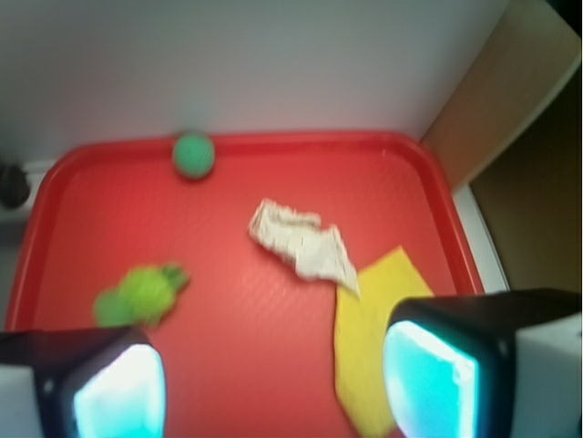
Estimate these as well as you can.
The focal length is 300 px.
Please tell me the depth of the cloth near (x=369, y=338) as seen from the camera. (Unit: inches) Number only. 10.7
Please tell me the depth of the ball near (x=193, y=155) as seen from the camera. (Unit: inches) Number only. 12.8
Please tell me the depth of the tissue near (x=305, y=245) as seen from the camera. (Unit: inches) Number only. 11.7
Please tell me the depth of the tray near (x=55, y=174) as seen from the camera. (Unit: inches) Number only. 12.9
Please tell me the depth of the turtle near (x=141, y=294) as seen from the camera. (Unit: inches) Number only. 10.4
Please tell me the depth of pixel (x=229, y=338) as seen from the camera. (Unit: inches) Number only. 10.9
